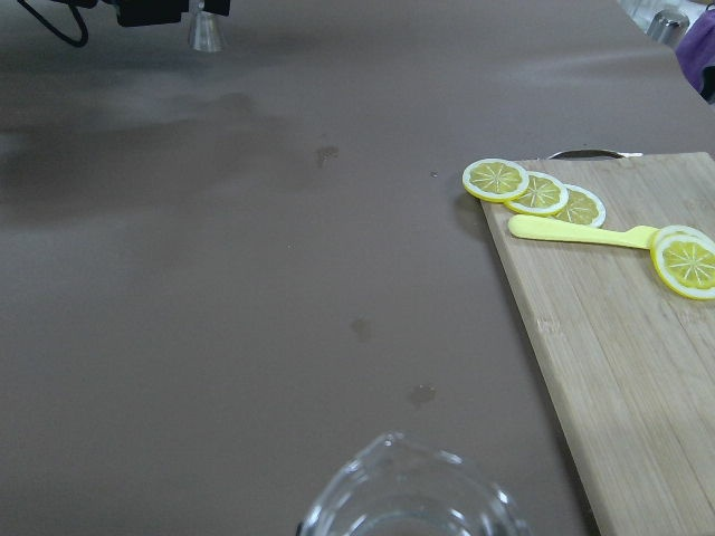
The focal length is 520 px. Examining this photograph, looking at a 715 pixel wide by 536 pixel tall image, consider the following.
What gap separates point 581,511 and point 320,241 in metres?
0.271

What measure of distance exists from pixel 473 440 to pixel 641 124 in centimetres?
42.6

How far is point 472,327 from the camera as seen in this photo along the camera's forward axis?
39.1cm

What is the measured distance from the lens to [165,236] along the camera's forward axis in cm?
43.8

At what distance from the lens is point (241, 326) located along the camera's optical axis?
15.12 inches

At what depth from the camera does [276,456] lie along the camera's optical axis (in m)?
0.325

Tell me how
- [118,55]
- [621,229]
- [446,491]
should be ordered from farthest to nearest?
[118,55]
[621,229]
[446,491]

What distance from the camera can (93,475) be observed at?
312mm

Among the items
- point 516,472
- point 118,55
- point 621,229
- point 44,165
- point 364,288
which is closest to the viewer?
point 516,472

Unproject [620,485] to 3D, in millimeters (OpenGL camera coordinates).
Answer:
(155, -130, -305)

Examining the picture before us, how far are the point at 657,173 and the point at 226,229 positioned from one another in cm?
40.2

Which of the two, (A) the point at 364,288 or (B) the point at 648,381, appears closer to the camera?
(B) the point at 648,381

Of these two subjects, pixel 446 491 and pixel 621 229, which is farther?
pixel 621 229

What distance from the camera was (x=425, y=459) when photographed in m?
0.324

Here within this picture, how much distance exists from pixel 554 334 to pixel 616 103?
35.9 cm

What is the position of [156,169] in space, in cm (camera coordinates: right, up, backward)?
(-19.2, 9.2, -49.1)

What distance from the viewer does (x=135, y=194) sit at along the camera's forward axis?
0.468 m

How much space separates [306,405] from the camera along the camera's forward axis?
34.7cm

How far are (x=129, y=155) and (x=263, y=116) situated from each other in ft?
0.461

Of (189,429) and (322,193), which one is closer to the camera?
(189,429)

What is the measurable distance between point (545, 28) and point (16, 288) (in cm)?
69.0

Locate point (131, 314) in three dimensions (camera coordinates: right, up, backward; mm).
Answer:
(-170, -36, -387)

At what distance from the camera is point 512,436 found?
1.110ft
